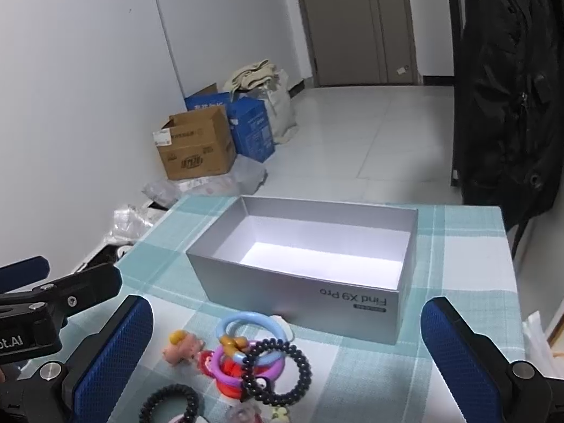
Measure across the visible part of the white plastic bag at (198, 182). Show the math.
Actual size ~ 50.7 cm
Edges: (144, 192), (265, 171)
Size in pixels = sqrt((265 - 144)**2 + (192 - 171)**2) = 123 px
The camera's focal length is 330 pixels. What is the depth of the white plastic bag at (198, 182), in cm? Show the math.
Distance = focal length * actual size / size in pixels = 330 * 50.7 / 123 = 136.0 cm
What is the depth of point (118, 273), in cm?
16.2
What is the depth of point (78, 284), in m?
0.133
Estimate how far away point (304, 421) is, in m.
0.191
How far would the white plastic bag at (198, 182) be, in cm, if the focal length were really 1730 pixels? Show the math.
Distance = focal length * actual size / size in pixels = 1730 * 50.7 / 123 = 713.1 cm
